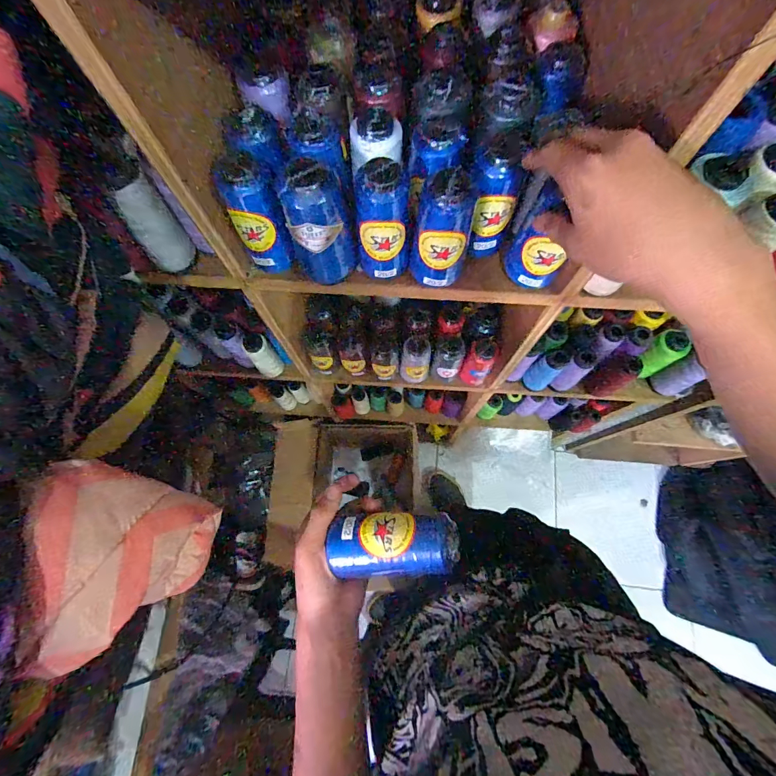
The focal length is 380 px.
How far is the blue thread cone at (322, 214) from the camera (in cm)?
35.2
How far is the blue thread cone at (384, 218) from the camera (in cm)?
35.1
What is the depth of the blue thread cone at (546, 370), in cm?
64.3
